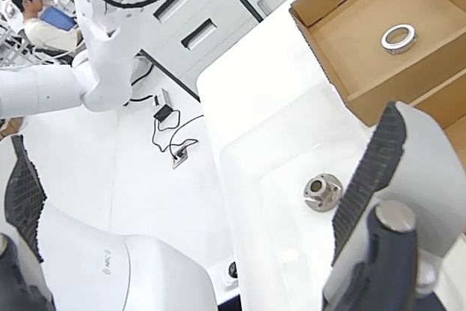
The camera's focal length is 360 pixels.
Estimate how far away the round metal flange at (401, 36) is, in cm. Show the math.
Physical span ~ 5.3 cm
Edges: (383, 46), (415, 30)
Apparent span = sqrt((415 - 383)**2 + (46 - 30)**2) = 36 px
Depth = focal length * physical span / apparent span = 360 * 5.3 / 36 = 53.0 cm
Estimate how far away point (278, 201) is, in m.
0.557
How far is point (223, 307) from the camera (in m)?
0.695
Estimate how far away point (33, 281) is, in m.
0.078
